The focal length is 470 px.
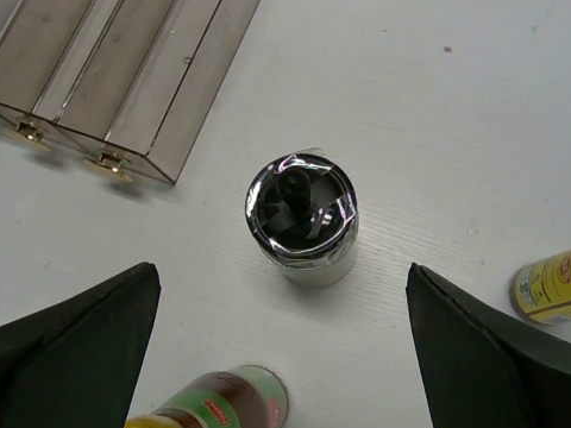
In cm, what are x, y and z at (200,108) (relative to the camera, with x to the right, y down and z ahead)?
(-7.0, -8.7, 39.1)

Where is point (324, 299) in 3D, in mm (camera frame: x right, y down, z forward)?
(29, 64, 347)

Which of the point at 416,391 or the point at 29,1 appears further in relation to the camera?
the point at 29,1

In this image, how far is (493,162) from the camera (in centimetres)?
35.6

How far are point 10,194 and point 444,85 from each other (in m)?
0.381

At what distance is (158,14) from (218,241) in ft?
0.747

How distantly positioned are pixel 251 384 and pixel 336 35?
299 mm

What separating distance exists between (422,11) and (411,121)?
0.106 metres

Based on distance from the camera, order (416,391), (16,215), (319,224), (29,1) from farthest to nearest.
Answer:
(29,1)
(16,215)
(416,391)
(319,224)

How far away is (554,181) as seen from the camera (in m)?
0.345

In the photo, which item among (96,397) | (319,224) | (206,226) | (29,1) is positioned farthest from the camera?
(29,1)

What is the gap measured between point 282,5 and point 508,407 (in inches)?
16.29

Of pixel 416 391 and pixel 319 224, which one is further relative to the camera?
pixel 416 391

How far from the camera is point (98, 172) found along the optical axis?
0.403 meters

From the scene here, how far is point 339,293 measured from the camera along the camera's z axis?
0.346 m

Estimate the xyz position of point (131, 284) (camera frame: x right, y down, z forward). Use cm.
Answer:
(-4.2, 1.9, 12.8)

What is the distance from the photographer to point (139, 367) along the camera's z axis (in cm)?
13.6

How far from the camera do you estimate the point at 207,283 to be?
0.363 meters

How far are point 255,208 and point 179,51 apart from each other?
23.5 centimetres

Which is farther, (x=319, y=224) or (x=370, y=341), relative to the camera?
(x=370, y=341)

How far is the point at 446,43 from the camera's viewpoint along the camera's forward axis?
389 mm

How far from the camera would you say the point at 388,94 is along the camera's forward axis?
15.13 inches

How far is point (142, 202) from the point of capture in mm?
390
